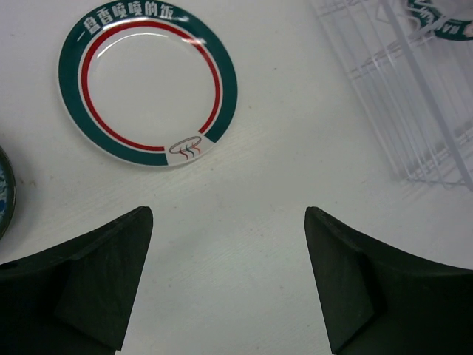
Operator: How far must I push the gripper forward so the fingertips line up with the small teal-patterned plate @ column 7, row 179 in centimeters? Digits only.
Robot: 8.4
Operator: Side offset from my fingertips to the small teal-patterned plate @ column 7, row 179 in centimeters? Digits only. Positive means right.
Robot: -20.4
